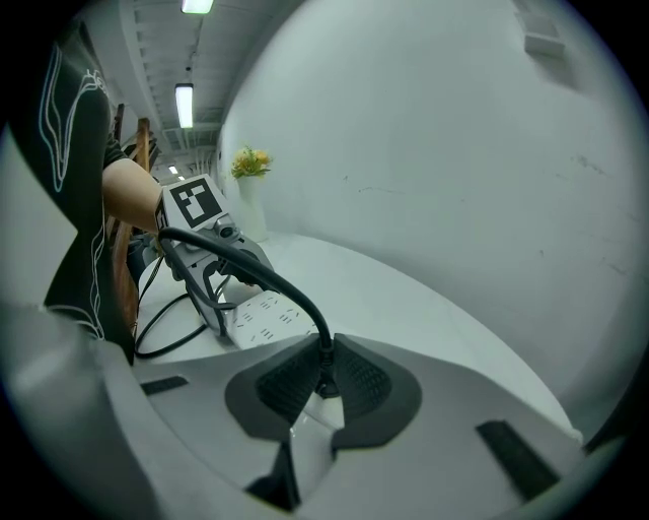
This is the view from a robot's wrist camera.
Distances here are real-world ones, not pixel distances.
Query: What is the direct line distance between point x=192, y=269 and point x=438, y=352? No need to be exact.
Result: about 34 centimeters
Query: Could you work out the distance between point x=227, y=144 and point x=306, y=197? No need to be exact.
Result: about 207 centimeters
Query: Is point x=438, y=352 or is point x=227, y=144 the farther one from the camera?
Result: point x=227, y=144
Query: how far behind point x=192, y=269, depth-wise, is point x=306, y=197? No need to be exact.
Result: about 45 centimeters
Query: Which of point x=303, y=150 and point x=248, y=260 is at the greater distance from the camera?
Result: point x=303, y=150
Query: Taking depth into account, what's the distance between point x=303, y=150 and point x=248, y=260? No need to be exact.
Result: about 64 centimeters
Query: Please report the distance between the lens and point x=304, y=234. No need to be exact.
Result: about 69 centimeters
